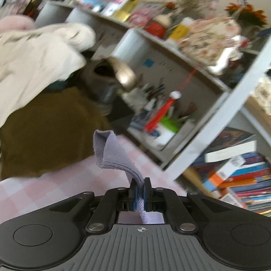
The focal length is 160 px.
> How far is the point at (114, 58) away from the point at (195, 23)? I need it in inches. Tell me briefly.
Looks like 10.4 in.
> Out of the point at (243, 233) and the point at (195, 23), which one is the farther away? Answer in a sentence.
The point at (195, 23) is the more distant one.
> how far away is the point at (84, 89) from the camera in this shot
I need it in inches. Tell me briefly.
Somewhere near 12.8 in.
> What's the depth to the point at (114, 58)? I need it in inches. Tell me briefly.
16.8 in.
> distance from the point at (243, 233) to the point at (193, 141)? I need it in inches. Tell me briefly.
Approximately 14.1 in.
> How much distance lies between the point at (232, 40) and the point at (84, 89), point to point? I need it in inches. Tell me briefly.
Estimated: 14.9 in.
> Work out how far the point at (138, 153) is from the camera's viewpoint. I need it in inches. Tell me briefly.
Depth: 16.9 in.
